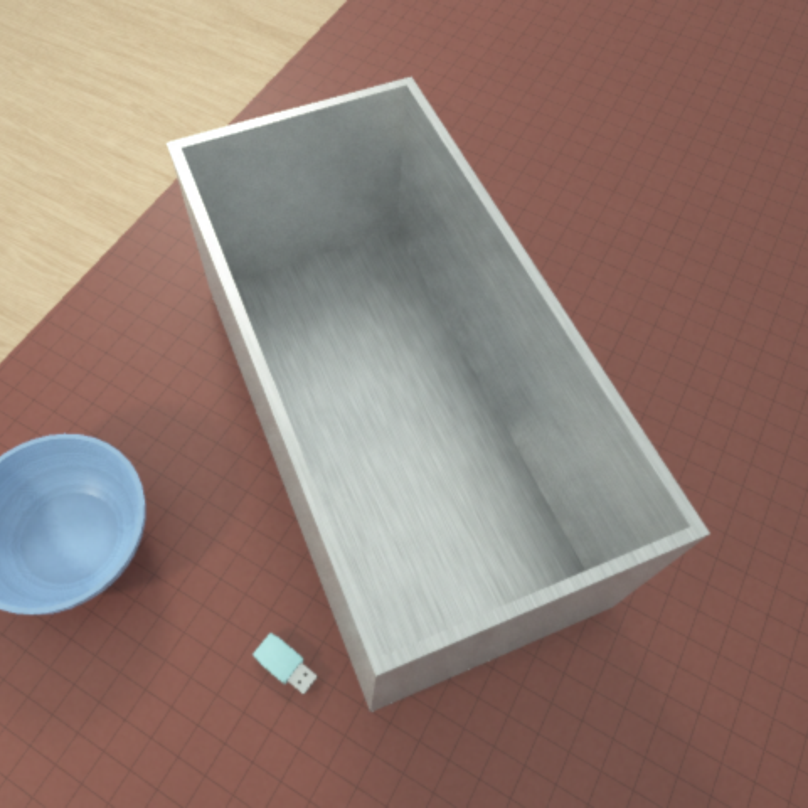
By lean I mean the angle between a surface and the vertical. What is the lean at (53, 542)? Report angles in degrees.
90 deg
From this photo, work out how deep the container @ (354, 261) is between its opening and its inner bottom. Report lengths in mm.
131 mm
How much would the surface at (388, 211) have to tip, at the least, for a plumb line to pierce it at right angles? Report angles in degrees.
90 deg
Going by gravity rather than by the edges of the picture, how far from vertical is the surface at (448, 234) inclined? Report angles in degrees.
0 deg
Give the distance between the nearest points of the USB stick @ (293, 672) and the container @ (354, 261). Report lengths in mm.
21 mm
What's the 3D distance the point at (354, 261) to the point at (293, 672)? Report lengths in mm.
293 mm
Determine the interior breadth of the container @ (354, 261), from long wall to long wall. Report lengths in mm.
143 mm
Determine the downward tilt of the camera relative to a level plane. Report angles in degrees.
61 deg
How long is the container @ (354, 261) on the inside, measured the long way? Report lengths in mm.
303 mm
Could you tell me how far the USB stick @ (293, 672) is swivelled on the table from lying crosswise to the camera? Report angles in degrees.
36 deg
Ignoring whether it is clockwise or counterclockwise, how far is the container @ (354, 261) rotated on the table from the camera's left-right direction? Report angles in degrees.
66 deg
